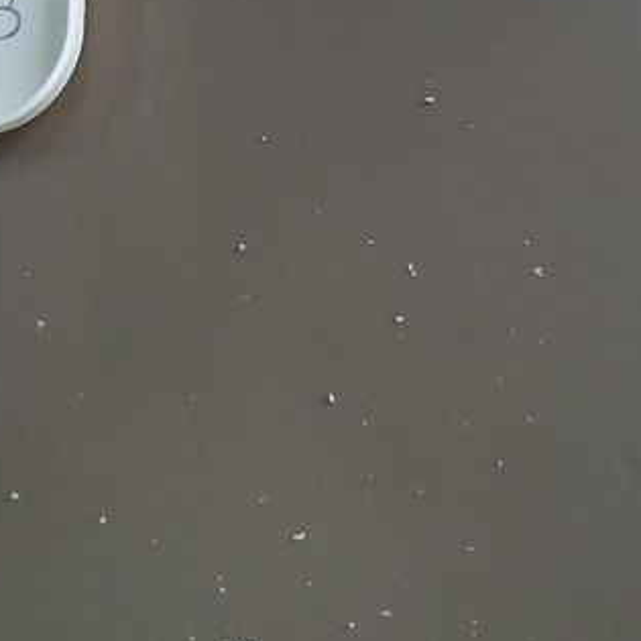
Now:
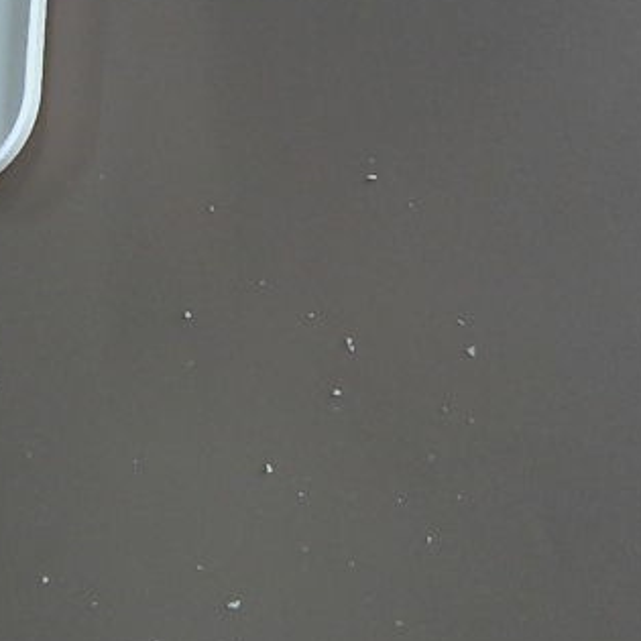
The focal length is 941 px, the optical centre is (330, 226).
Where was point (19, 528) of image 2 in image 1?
[73, 468]
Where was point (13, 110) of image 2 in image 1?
[55, 46]
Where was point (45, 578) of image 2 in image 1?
[103, 519]
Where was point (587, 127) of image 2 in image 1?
out of view
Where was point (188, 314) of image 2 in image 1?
[242, 246]
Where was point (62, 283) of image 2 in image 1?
[110, 220]
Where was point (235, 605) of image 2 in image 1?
[299, 537]
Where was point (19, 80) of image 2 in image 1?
[61, 16]
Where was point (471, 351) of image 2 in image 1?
[537, 271]
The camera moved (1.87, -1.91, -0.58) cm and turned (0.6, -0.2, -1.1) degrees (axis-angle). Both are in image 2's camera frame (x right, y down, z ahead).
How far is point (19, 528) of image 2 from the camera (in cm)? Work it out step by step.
Same point in image 1: (73, 468)
Lens distortion: small
With the camera's turn undone = (73, 468) rotated by (-0.6, 0.2, 1.1) degrees = (71, 473)
Disparity in y = 473 - 528 = -55 px
Pixels from centre = 473 - 226 = 247 px
Depth = (focal length * move down - pixels from centre * move ahead) / disparity = (941 * (-1.91) - 247 * (-0.58)) / (-55) = (-1797.31 - (-143.26)) / (-55) = -1654.05 / (-55) = 30.1 cm
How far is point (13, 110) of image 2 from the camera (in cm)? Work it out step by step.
Same point in image 1: (55, 46)
Lens distortion: small
With the camera's turn undone = (55, 46) rotated by (-0.6, 0.2, 1.1) degrees = (62, 51)
Disparity in y = 51 - 110 = -59 px
Pixels from centre = 51 - 226 = -175 px
Depth = (focal length * move down - pixels from centre * move ahead) / disparity = (941 * (-1.91) - (-175) * (-0.58)) / (-59) = (-1797.31 - 101.5) / (-59) = -1898.81 / (-59) = 32.2 cm
